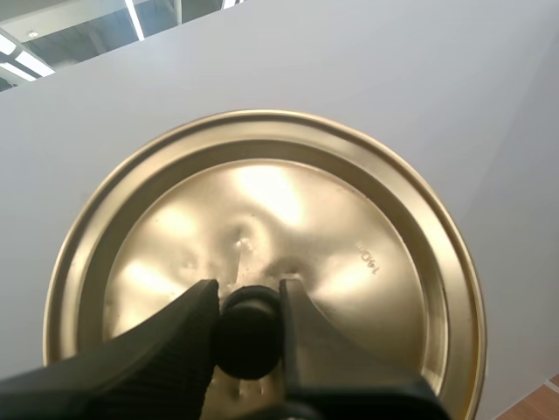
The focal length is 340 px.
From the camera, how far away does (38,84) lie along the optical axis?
1.217 ft

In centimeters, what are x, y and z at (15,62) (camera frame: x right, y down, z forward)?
(-33.1, -17.9, 41.2)

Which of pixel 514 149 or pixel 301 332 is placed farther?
pixel 514 149

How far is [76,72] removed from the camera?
1.225 ft

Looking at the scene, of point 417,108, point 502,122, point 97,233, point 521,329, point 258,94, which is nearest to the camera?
point 97,233

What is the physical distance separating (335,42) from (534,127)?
0.362 meters

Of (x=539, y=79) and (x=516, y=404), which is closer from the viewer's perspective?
(x=539, y=79)

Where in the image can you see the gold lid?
(262, 227)

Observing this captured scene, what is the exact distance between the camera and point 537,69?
0.526 metres

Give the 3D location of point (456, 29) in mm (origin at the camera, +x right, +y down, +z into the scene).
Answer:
(244, -257, 481)

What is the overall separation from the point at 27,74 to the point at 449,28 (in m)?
0.560

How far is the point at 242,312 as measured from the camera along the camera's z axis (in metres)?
0.111

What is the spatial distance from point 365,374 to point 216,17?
17.30 inches

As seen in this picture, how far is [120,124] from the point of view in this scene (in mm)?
400

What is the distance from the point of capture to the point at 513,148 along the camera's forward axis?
539mm

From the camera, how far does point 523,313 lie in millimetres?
600

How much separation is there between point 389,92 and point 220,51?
0.232 metres

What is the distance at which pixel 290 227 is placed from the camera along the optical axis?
14.6cm
